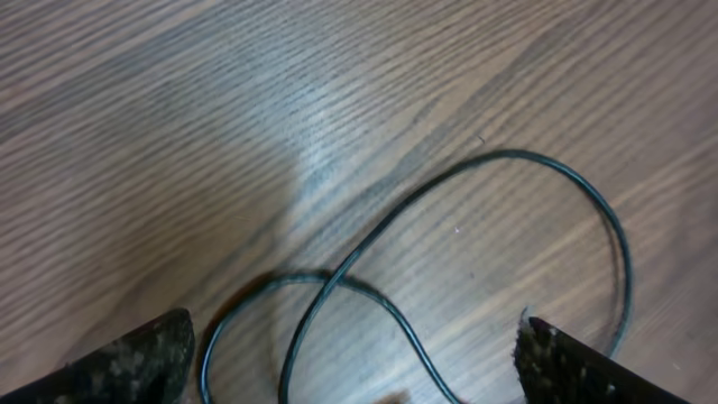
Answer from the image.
Range to the spot at pixel <399, 143>? A rough figure will do.
=> About 0.20 meters
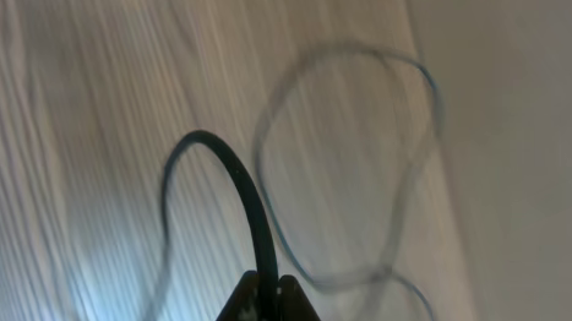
Range to the spot at pixel <167, 172>? A rough figure will do.
=> About 0.32 meters
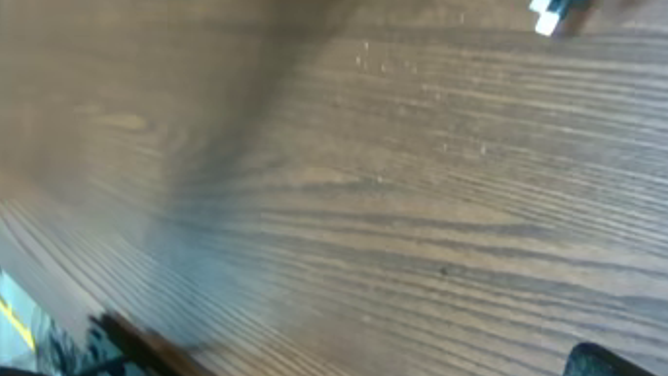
Range to the spot at pixel <106, 63>? A rough figure will do.
=> About 0.62 meters
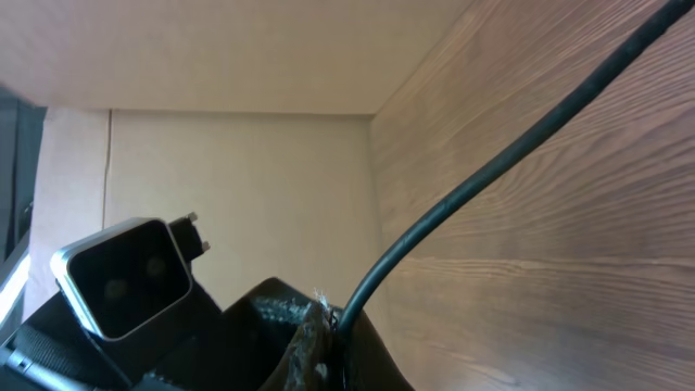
Range to the spot at pixel <131, 173>? A rough figure will do.
=> About 0.91 meters
